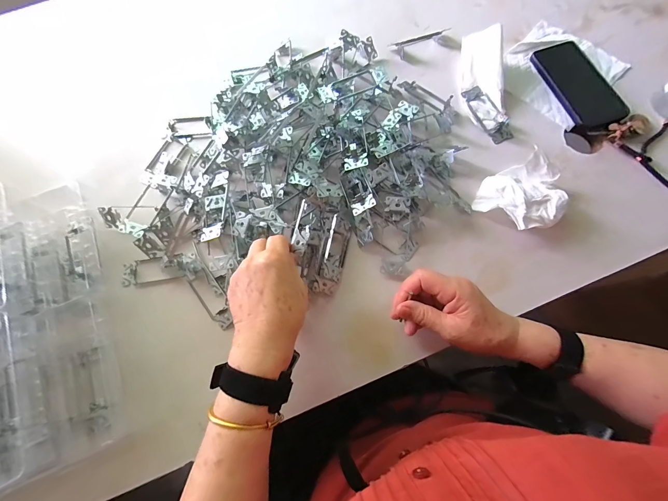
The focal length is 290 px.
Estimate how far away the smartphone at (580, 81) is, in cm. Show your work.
Edge pixels: (557, 43), (605, 129)
Physical span parallel to the image plane ≈ 16.1 cm
Span in the image = √((605 - 557)² + (129 - 43)²) = 98 px
Distance from the camera = focal length × physical span / span in the image = 290 × 16.1 / 98 = 47.6 cm
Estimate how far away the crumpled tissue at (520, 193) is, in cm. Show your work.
Edge pixels: (472, 209), (549, 160)
Physical span parallel to the image plane ≈ 12.7 cm
Span in the image = √((549 - 472)² + (209 - 160)²) = 91 px
Distance from the camera = focal length × physical span / span in the image = 290 × 12.7 / 91 = 40.5 cm
